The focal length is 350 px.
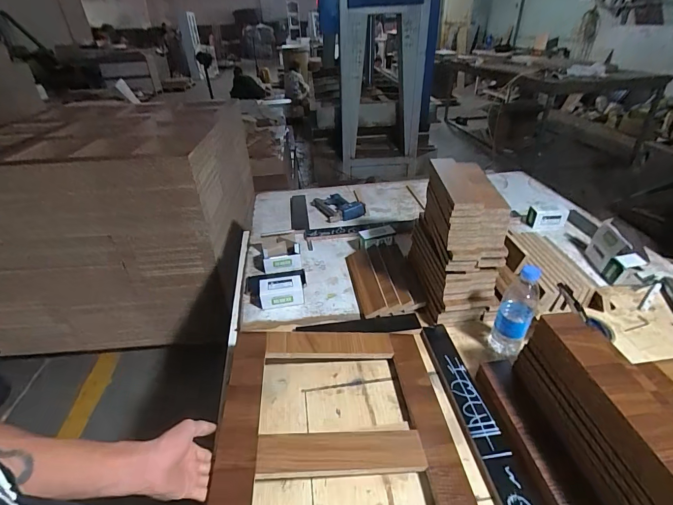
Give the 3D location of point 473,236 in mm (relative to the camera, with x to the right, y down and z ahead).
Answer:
(296, -36, 759)

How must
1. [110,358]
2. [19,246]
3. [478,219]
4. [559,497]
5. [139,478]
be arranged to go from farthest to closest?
1. [110,358]
2. [19,246]
3. [478,219]
4. [559,497]
5. [139,478]

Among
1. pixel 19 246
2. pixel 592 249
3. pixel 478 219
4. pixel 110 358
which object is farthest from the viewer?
pixel 110 358

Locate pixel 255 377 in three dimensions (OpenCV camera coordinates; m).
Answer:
(-0.153, 0.237, 0.666)

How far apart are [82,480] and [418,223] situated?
2.882ft

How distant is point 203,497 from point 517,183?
1.638 metres

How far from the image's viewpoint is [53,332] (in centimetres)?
174.8

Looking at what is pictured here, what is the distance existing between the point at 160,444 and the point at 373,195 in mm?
1265

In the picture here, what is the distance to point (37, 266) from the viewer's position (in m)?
1.514

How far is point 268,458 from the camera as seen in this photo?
1.771 feet

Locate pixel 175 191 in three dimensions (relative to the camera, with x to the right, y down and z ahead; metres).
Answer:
(-0.622, -0.234, 1.356)

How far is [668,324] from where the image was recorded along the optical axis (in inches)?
33.17

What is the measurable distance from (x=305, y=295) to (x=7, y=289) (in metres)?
1.502

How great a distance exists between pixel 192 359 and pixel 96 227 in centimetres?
85.5

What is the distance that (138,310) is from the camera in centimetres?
172.7

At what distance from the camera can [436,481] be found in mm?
552

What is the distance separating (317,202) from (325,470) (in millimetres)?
1041

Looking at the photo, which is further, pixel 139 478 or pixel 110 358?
pixel 110 358

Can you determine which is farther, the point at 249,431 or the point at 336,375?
the point at 336,375

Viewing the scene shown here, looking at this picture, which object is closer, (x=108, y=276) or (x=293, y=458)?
(x=293, y=458)

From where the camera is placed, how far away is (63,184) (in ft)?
4.355

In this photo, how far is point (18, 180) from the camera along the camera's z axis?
130.6cm

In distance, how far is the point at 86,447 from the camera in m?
0.412
